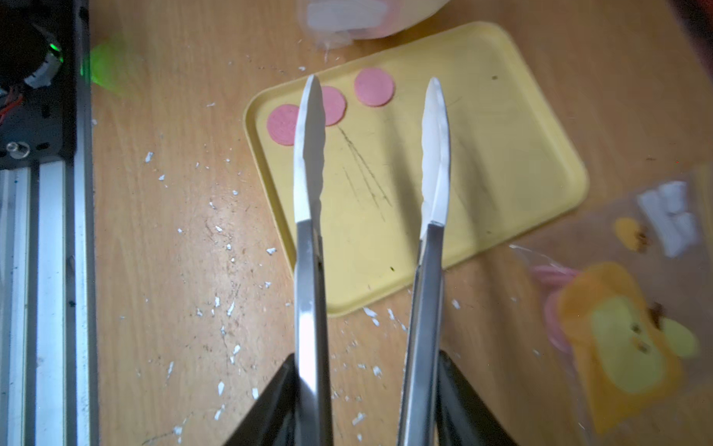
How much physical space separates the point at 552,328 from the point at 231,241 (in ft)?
1.00

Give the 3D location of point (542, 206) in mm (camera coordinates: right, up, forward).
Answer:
(191, 16, 263)

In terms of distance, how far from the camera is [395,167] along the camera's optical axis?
0.870 feet

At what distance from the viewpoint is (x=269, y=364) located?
22.8cm

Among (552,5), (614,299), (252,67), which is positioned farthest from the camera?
(552,5)

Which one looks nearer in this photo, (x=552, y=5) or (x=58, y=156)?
(x=58, y=156)

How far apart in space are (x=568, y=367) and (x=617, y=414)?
0.04 meters

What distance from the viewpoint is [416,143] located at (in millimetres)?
271

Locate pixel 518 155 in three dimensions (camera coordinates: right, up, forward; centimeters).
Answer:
(17.4, 6.7, 27.4)

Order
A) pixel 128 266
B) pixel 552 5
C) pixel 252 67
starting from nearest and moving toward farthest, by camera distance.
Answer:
pixel 128 266, pixel 252 67, pixel 552 5

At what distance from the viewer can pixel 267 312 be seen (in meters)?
0.24

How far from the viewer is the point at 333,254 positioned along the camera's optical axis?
0.24m

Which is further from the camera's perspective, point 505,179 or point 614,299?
point 505,179

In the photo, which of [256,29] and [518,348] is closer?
[518,348]

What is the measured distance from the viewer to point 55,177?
0.25m

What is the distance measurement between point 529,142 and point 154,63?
0.41 meters

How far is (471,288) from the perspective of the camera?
0.806 feet

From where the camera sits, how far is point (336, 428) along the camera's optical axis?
0.720 ft

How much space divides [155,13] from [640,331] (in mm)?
560

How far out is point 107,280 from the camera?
0.777ft

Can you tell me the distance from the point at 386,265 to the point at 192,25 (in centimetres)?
32.8

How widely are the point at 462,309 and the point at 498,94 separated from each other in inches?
8.79

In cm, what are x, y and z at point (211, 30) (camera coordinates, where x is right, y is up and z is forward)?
(-16.4, 20.3, 29.1)
